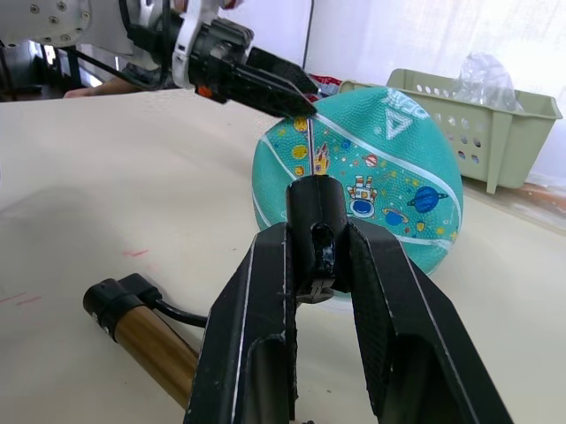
The distance separating the small black fitting at column 313, row 221 and the surface at column 124, row 244 is roughly 284 mm.
The distance separating the surface at column 405, row 232 and the surface at column 175, row 14 is roughly 232 mm.
The distance separating the surface at column 354, row 198 and the surface at column 196, row 20 is roughly 177 mm.
The distance separating the surface at column 491, row 136 and the surface at column 278, row 186 is roughly 344 mm.
From the lens, the small black fitting at column 313, row 221 is about 92 mm away.
